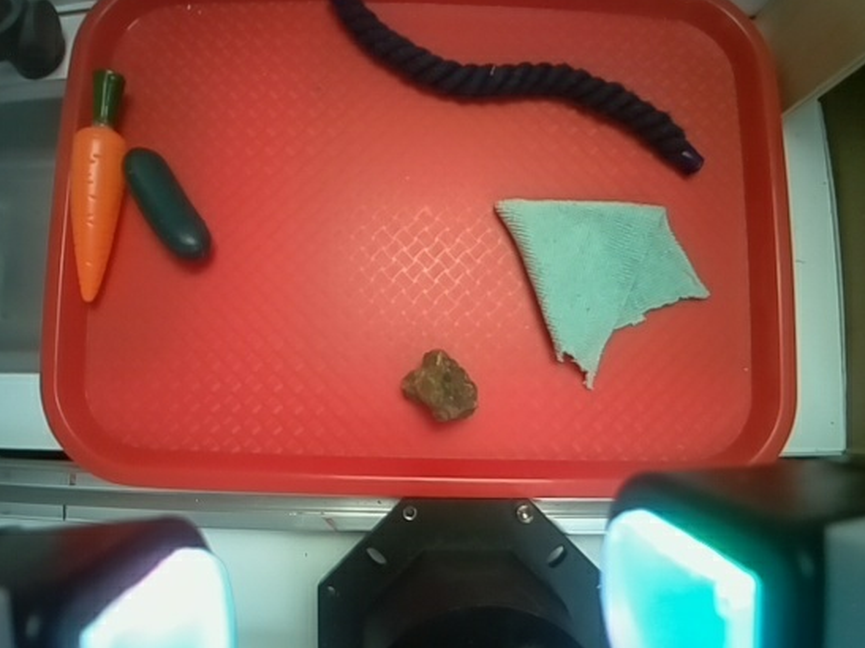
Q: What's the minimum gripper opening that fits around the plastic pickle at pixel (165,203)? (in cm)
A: 2.4
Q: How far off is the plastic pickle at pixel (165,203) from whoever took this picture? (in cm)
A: 26.5
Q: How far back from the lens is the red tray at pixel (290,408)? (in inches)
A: 11.0
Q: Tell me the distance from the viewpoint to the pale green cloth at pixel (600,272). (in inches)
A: 11.1
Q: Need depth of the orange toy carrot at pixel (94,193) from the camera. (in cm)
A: 26.5
